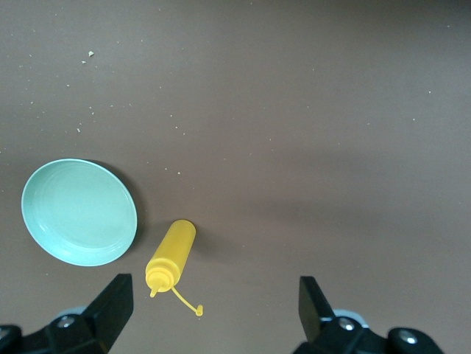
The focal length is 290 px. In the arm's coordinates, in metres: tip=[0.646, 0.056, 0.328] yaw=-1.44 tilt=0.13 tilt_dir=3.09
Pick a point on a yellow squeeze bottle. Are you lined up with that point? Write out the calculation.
Yellow squeeze bottle: pixel (164, 269)
Spot straight below the gripper: (233, 166)
Gap right in the picture ≈ -0.088 m
Gap up in the picture ≈ -0.107 m
Picture right, in the arm's axes = (cos(yaw), sin(yaw)) = (cos(-1.44), sin(-1.44)) = (0.130, -0.991)
Picture up, in the arm's axes = (-sin(yaw), cos(yaw)) = (0.991, 0.130)
Move = gap right · picture right + gap up · picture up = -0.088 · (0.130, -0.991) + (-0.107) · (0.991, 0.130) = (-0.117, 0.073) m
Target = tip + move = (0.646, 0.056) + (-0.117, 0.073) = (0.529, 0.129) m
Length of the move = √((-0.117)² + 0.073²) = 0.138 m
Lined up (within 0.02 m)? 0.138 ≥ 0.02, so no
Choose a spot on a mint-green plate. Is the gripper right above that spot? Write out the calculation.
Mint-green plate: pixel (77, 208)
Spot straight below the gripper: (233, 166)
Gap right in the picture ≈ -0.279 m
Gap up in the picture ≈ -0.074 m
Picture right, in the arm's axes = (cos(yaw), sin(yaw)) = (cos(-1.44), sin(-1.44)) = (0.130, -0.991)
Picture up, in the arm's axes = (-sin(yaw), cos(yaw)) = (0.991, 0.130)
Move = gap right · picture right + gap up · picture up = -0.279 · (0.130, -0.991) + (-0.074) · (0.991, 0.130) = (-0.110, 0.267) m
Target = tip + move = (0.646, 0.056) + (-0.110, 0.267) = (0.536, 0.323) m
Length of the move = √((-0.110)² + 0.267²) = 0.289 m
Lined up (within 0.02 m)? 0.289 ≥ 0.02, so no
